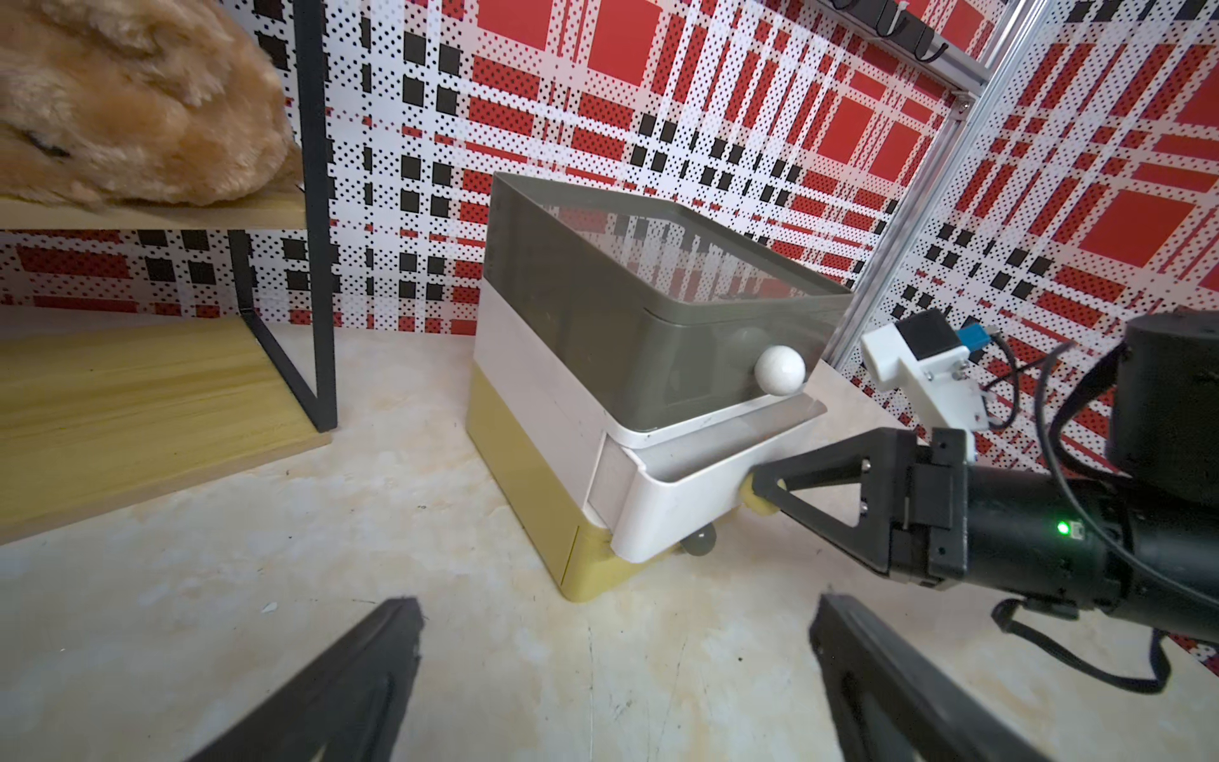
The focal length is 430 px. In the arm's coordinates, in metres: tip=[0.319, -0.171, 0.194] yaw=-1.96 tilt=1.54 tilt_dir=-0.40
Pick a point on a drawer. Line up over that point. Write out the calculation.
Drawer: at (595, 370)
Where the gripper would land: below the picture
Offset right in the picture ≈ -0.005 m
Offset up in the picture ≈ 0.148 m
Picture right, in the arm's axes = (cos(yaw), sin(yaw)) = (cos(-1.96), sin(-1.96)) = (-0.379, -0.925)
Picture up, in the arm's axes = (-sin(yaw), cos(yaw)) = (0.925, -0.379)
Move = offset right × picture right + offset up × picture up = -0.005 × (-0.379, -0.925) + 0.148 × (0.925, -0.379) = (0.139, -0.051) m
Goal = tip + move = (0.319, -0.171) + (0.139, -0.051) = (0.458, -0.222) m
Distance to move = √(0.139² + (-0.051)²) = 0.148 m
Lined up to begin with (within 0.02 m)? 0.148 ≥ 0.02, so no
